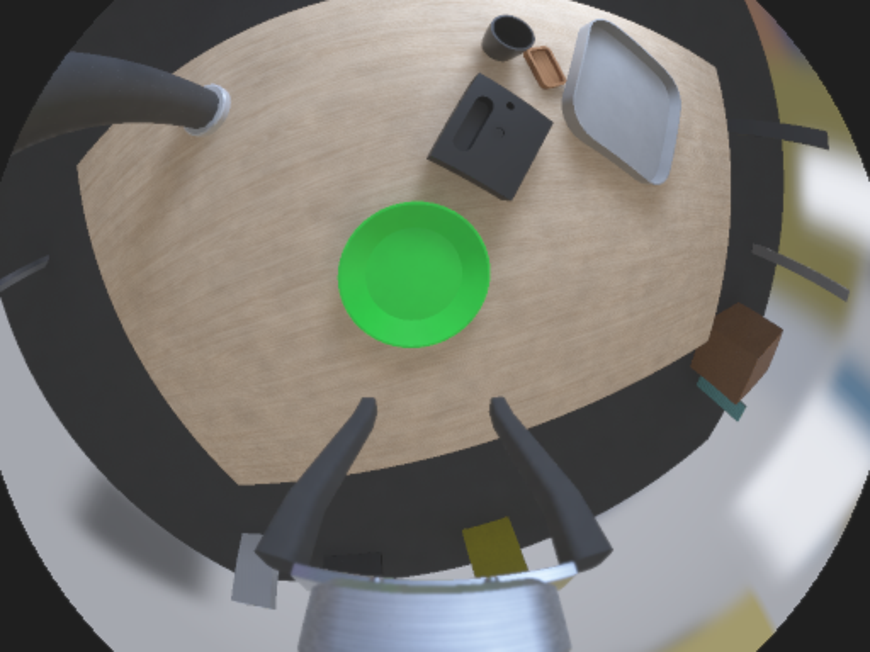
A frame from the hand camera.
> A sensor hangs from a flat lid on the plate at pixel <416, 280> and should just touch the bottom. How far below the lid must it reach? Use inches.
0.9 in
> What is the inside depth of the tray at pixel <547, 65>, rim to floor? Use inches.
0.4 in
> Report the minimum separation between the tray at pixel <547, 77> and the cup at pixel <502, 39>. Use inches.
0.5 in
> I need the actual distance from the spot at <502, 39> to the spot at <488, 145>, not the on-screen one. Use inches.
8.7 in
